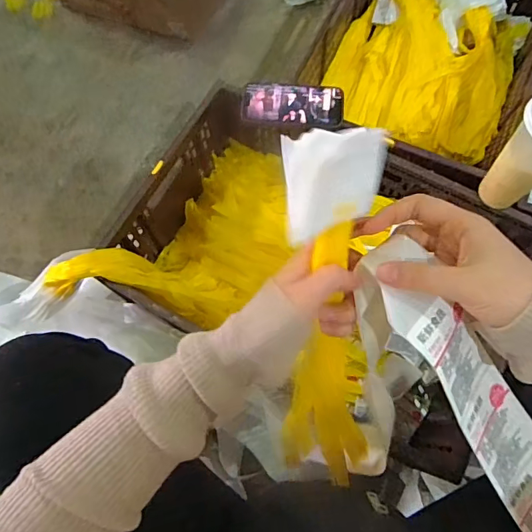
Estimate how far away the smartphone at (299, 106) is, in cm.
72.5
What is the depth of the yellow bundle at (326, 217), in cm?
33.5
